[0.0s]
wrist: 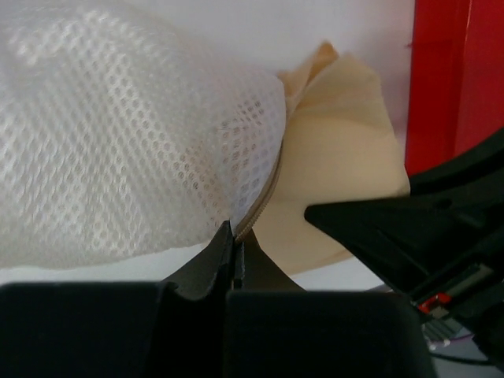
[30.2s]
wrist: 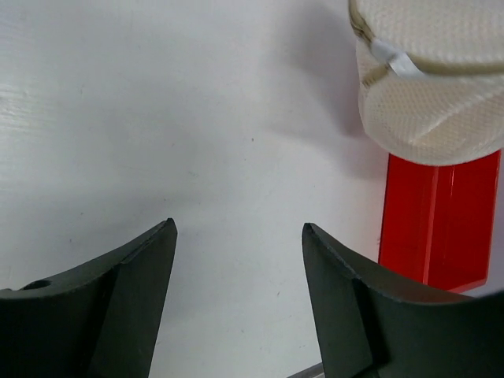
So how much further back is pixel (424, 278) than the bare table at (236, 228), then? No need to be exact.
100 millimetres
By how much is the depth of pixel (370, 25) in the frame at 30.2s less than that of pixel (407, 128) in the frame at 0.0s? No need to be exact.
150 millimetres
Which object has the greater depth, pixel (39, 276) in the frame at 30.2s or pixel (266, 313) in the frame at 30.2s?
pixel (266, 313) in the frame at 30.2s
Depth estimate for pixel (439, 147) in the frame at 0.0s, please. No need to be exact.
305 millimetres
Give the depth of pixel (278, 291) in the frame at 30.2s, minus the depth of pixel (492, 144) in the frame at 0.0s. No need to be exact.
199 millimetres
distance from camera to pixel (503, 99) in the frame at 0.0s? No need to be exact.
386 millimetres
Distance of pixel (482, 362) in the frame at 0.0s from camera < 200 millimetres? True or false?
false
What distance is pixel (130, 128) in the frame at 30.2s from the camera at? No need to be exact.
244 millimetres
